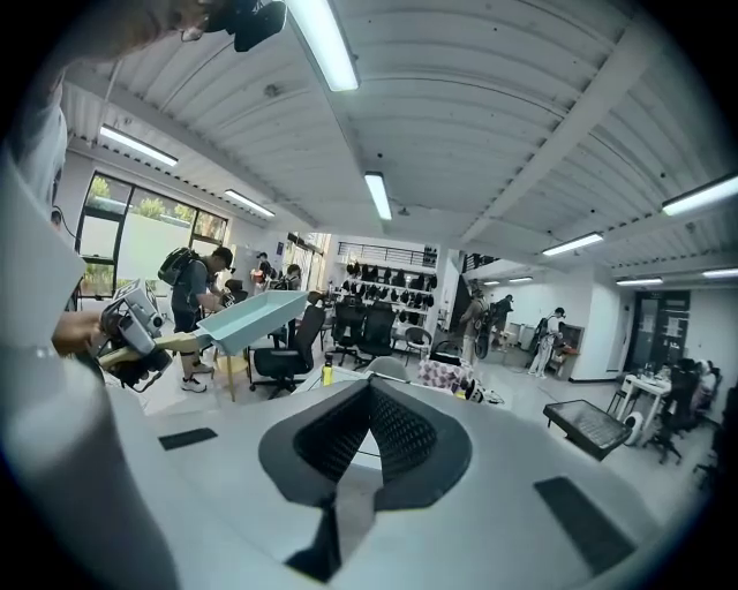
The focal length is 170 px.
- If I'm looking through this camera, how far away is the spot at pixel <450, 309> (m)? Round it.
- Roughly 5.63m from the viewpoint.
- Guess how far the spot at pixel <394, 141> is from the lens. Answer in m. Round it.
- The depth is 1.50m.
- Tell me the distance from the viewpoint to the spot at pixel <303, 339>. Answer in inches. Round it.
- The spot at pixel <303, 339> sits about 68in away.
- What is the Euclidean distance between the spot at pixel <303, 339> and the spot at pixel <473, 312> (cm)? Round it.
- That's roughly 284cm.
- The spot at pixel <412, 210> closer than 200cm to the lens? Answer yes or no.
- no
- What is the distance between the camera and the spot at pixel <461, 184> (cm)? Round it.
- 198cm or so.
